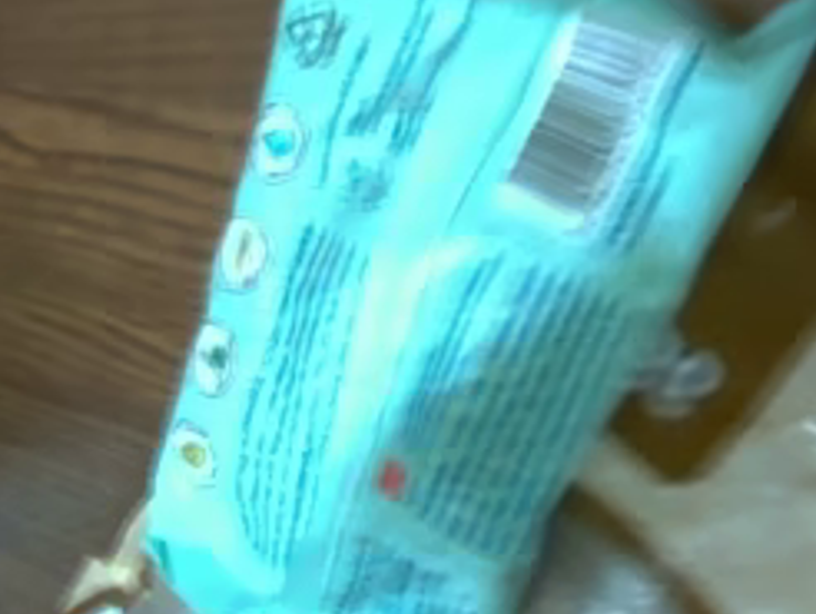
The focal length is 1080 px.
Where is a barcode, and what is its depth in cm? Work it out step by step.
Position in the image: (565, 170)
Opposite edges: (544, 203), (631, 31)
Size in pixels = sqrt((631 - 544)^2 + (203 - 31)^2) = 193 px
Physical size ≈ 2.6 cm
Depth = focal length * physical size / size in pixels = 1080 * 2.6 / 193 = 14.5 cm
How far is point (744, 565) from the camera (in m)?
0.16
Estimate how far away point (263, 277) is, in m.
0.18
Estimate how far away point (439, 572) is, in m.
0.16
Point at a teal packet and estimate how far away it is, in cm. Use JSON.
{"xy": [522, 111], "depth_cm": 15.1}
